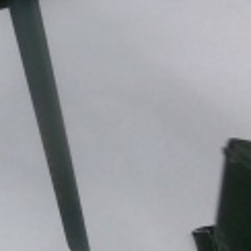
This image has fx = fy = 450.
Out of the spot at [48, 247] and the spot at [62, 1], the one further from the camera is the spot at [62, 1].
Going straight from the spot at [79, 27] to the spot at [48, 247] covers 0.278 m.
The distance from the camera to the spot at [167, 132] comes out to 0.313 m.
